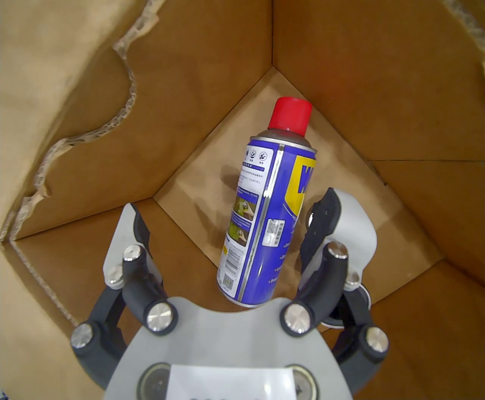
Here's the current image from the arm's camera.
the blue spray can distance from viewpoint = 0.15 metres
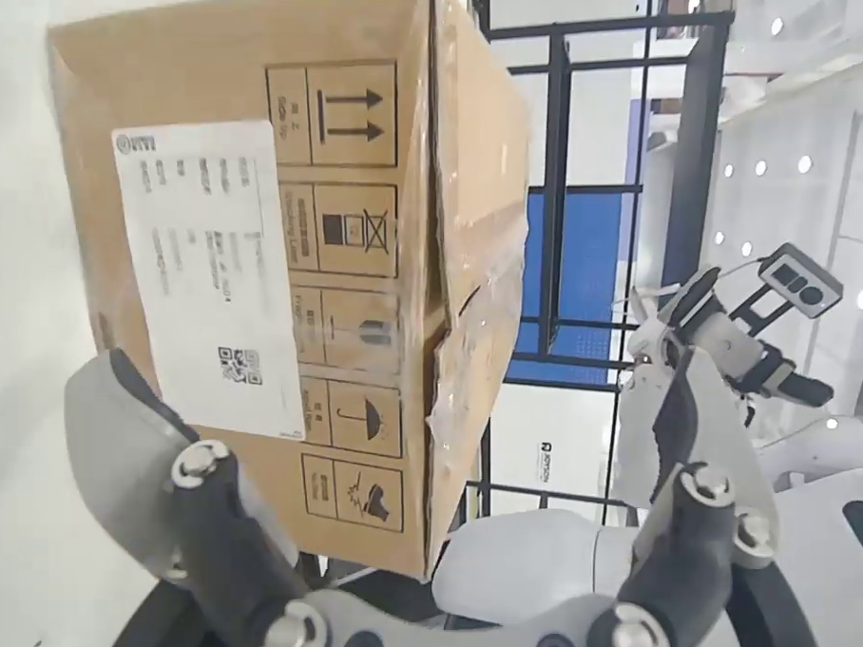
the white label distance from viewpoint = 0.19 metres
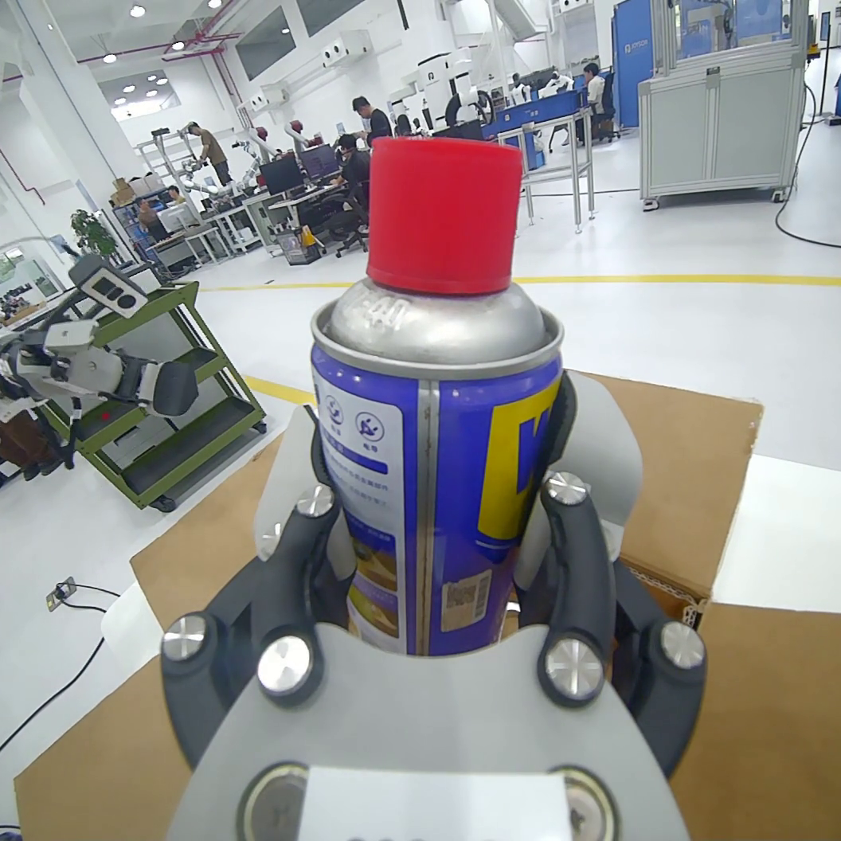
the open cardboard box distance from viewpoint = 0.24 metres
